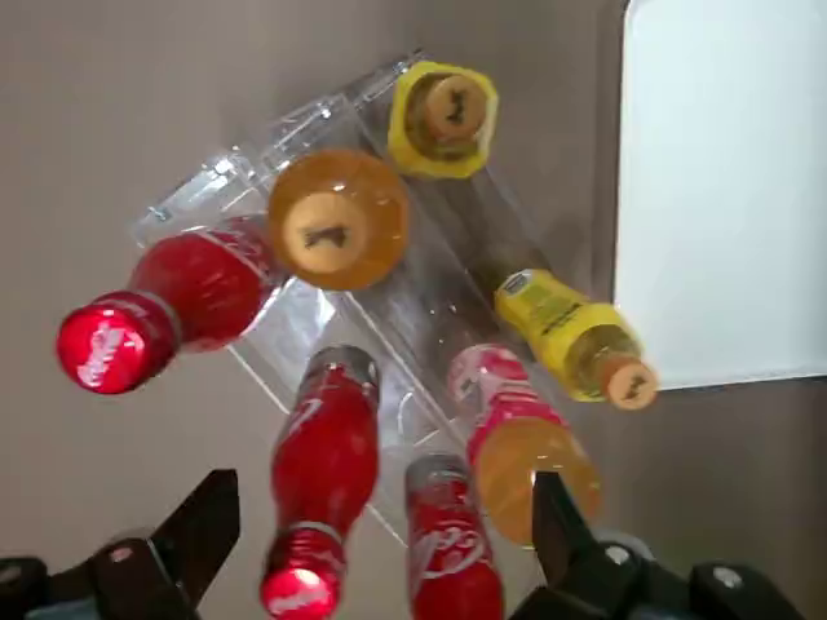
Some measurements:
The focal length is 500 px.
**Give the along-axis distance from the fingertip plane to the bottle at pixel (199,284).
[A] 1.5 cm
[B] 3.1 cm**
[B]

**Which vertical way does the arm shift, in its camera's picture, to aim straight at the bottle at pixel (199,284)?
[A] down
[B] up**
[B]

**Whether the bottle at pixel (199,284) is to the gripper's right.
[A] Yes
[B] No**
[B]

